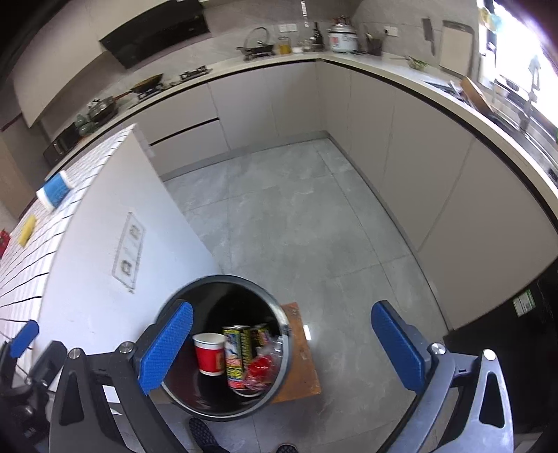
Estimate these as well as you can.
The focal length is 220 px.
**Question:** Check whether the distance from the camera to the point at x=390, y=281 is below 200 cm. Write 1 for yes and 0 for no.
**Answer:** 1

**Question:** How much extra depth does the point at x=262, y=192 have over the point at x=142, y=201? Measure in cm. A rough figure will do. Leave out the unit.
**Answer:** 94

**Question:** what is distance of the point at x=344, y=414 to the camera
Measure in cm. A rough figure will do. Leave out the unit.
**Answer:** 63

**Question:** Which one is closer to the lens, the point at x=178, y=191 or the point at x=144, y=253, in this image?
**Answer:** point at x=144, y=253

